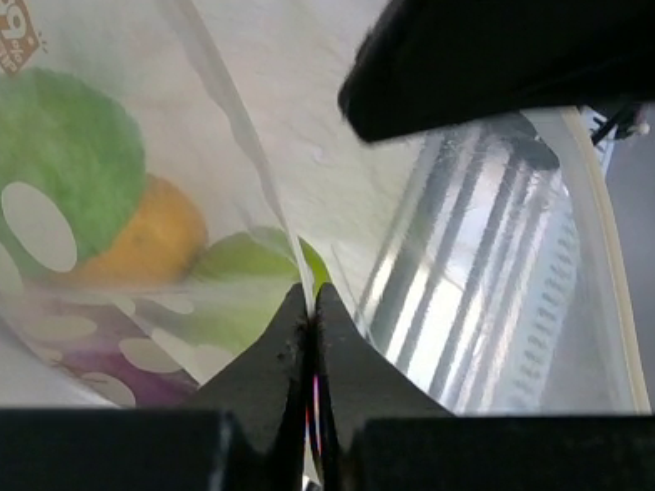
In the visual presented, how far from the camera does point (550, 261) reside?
0.477 metres

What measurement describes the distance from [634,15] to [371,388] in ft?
0.201

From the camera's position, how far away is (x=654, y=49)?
87 mm

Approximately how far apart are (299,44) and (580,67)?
1.176 ft

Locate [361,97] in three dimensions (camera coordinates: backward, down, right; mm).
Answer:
(-107, -24, 6)

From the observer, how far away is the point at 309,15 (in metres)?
0.437

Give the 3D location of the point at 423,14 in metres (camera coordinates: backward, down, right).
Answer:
(-0.092, -0.033, 0.014)

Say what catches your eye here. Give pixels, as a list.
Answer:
- green fruit (54, 167)

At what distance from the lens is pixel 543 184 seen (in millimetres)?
482

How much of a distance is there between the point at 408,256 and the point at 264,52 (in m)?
0.162

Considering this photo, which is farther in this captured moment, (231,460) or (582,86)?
(582,86)

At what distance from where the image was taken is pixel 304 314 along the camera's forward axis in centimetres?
12.6

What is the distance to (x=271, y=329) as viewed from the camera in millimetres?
115

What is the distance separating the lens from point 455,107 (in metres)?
0.104

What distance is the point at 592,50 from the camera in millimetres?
91

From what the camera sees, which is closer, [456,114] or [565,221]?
[456,114]

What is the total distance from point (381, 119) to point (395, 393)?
4.6 cm
